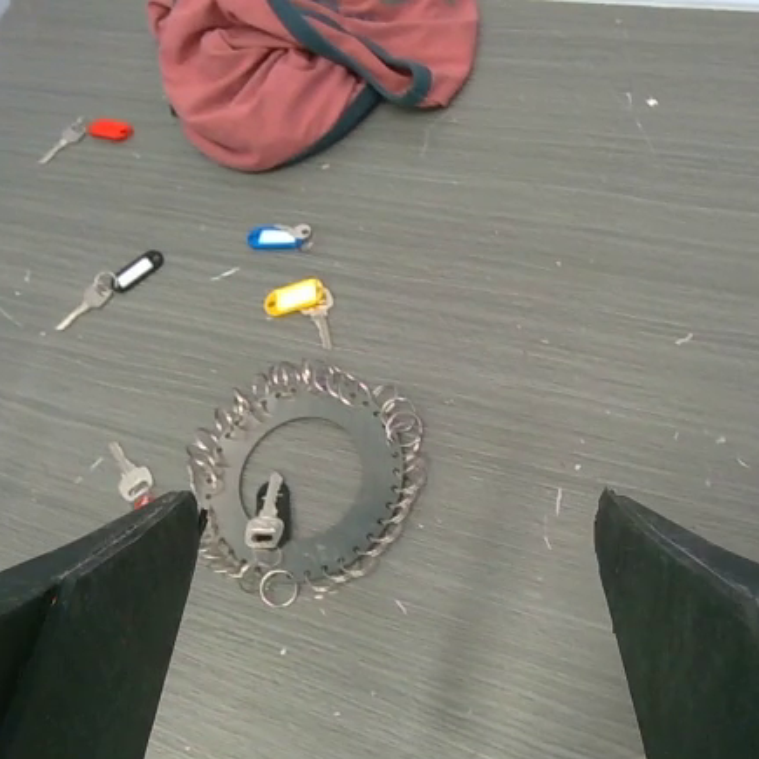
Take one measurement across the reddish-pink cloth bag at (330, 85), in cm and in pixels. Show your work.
Physical span ≈ 25.5 cm
Edges: (164, 85), (463, 85)
Span in the image = 463 - 164 = 299 px
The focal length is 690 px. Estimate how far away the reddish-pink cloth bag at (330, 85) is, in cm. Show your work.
Depth = focal length · physical span / span in the image = 690 · 25.5 / 299 = 58.8 cm
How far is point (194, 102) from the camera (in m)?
0.563
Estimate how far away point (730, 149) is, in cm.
49.3
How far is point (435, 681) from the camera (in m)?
0.389
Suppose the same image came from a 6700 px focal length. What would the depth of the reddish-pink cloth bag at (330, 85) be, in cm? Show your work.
Depth = focal length · physical span / span in the image = 6700 · 25.5 / 299 = 571.4 cm
